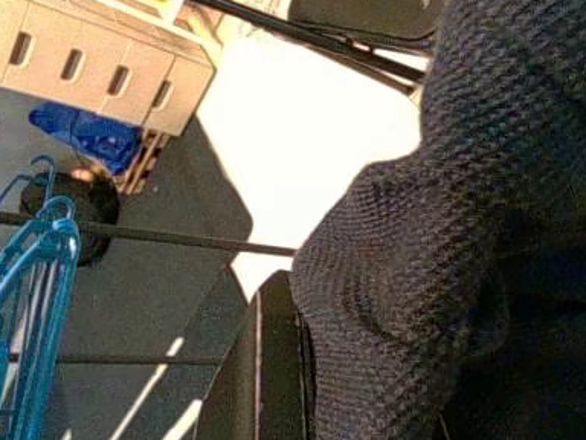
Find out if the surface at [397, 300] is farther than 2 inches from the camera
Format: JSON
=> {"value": true}
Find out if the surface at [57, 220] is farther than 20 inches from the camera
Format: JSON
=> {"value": true}
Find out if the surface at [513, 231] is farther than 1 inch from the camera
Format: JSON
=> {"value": true}
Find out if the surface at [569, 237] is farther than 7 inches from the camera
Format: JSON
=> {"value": false}
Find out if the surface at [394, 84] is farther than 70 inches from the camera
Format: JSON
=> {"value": false}
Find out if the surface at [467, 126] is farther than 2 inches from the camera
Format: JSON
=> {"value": true}
